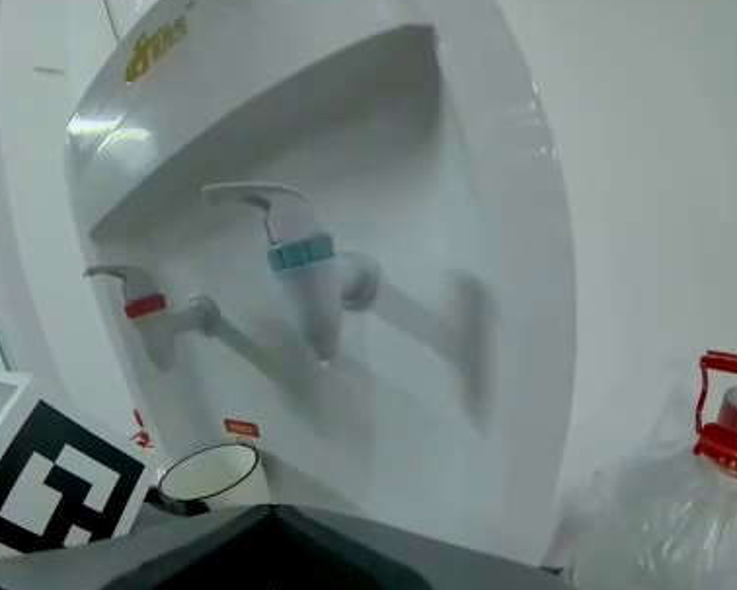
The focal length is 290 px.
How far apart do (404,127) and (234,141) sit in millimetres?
76

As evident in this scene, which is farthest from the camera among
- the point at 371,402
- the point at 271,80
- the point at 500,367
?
the point at 371,402

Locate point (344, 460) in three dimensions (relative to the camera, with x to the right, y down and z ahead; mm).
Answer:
(-11, 105, 171)

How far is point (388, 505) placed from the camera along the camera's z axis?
16.7 centimetres

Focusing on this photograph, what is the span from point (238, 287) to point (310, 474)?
13.9 centimetres

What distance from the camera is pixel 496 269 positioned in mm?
121

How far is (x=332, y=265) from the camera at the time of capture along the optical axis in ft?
0.355

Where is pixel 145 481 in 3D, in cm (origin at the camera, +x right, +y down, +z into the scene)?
(-9.0, 7.7, 8.3)

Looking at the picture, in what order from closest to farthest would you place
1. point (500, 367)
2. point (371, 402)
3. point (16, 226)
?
1. point (500, 367)
2. point (371, 402)
3. point (16, 226)

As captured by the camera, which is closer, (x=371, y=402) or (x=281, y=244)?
(x=281, y=244)

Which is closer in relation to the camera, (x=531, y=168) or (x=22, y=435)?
(x=22, y=435)

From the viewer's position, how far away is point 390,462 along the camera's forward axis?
0.162 metres

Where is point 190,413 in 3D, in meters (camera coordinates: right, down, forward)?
(-0.141, 0.095, 0.194)

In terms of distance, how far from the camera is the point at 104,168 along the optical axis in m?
0.140

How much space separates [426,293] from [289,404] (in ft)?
0.358

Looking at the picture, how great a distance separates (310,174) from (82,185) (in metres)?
0.179

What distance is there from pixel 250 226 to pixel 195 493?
0.188 meters

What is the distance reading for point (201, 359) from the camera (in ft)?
0.608

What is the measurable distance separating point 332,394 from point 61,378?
2.044ft

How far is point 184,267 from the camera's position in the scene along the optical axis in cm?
16.8

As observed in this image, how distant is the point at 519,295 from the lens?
119 mm

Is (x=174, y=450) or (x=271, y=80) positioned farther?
(x=174, y=450)

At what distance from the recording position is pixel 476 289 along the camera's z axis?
0.418 feet
